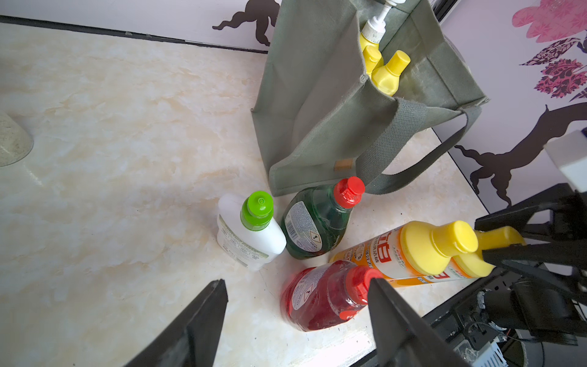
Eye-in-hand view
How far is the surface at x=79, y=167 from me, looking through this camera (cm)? 31.7 cm.
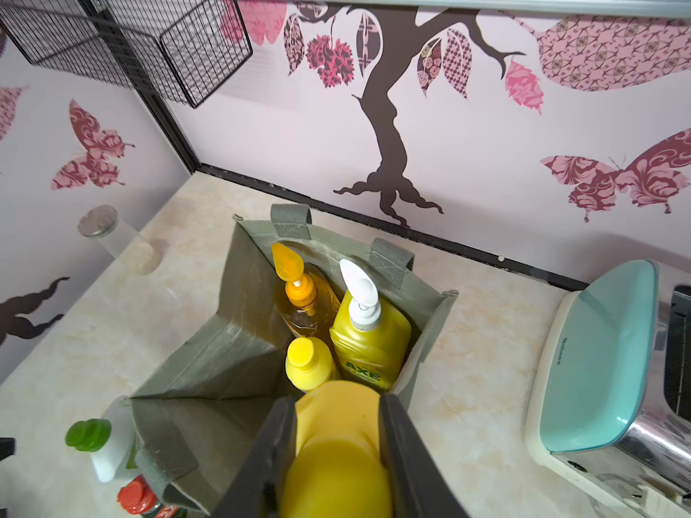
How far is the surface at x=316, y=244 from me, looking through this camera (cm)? 32.5 cm.
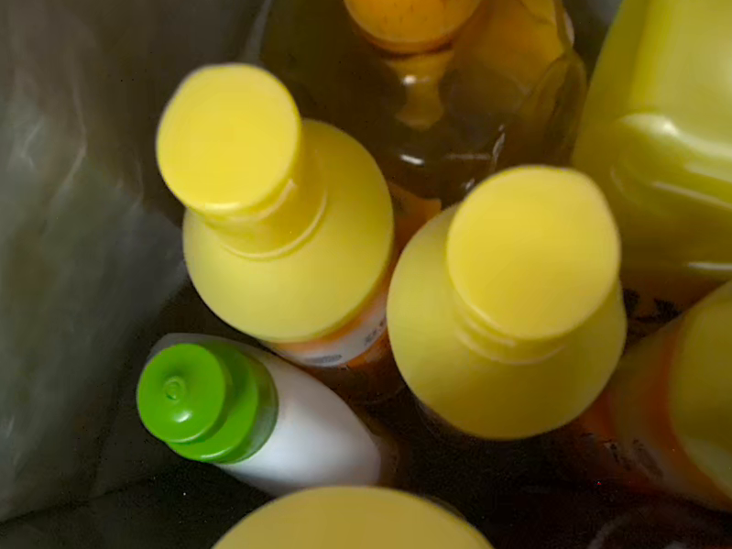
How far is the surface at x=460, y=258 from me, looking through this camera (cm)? 10.7 cm.
